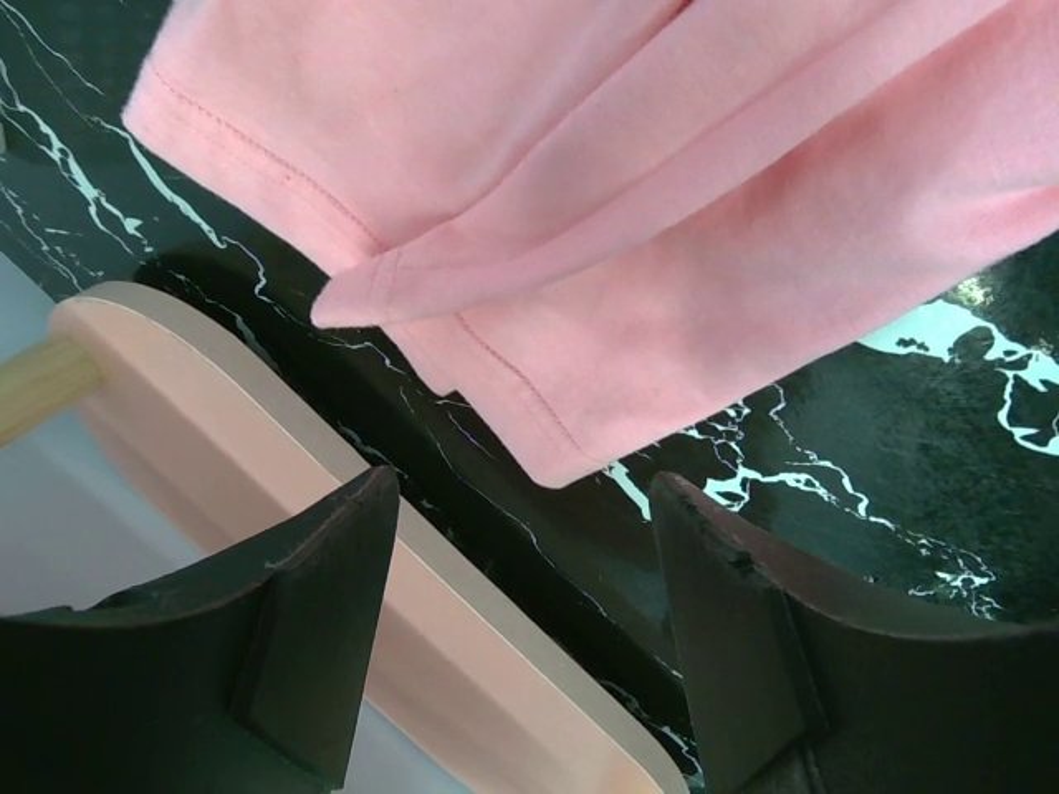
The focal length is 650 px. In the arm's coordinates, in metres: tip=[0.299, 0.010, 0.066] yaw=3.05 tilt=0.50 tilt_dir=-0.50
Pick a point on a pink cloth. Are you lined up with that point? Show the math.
Pink cloth: pixel (613, 214)
Going straight down, the gripper lands at: (605, 373)
Offset right in the image ~ 0.002 m
Offset up in the image ~ 0.052 m
Image right, in the arm's axes = (cos(yaw), sin(yaw)) = (cos(3.05), sin(3.05)) = (-0.996, 0.091)
Image up, in the arm's axes = (-sin(yaw), cos(yaw)) = (-0.091, -0.996)
Move = offset right * image right + offset up * image up = 0.002 * (-0.996, 0.091) + 0.052 * (-0.091, -0.996) = (-0.007, -0.052) m
Target = tip + move = (0.299, 0.010) + (-0.007, -0.052) = (0.292, -0.042) m
Length of the move = sqrt((-0.007)**2 + (-0.052)**2) = 0.052 m
Lined up (within 0.02 m)? 0.052 >= 0.02, so no
